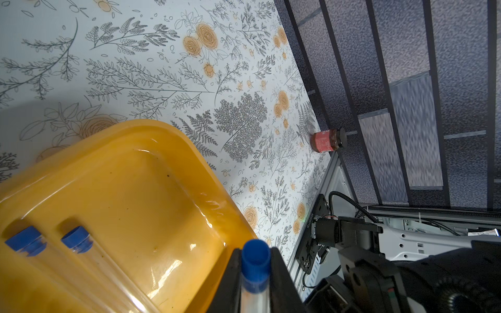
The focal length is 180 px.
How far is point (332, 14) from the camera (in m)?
0.46
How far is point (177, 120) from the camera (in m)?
0.24
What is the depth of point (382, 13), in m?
0.41
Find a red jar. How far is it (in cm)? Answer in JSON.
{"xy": [327, 140], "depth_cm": 47.7}
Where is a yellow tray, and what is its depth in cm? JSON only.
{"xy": [133, 184], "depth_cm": 19.7}
